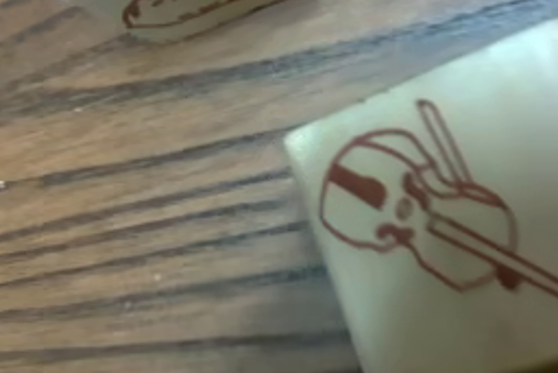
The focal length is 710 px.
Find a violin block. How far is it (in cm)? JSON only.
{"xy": [480, 219], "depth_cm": 6.7}
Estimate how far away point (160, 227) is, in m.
0.112
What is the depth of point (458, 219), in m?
0.068
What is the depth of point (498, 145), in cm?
6.6
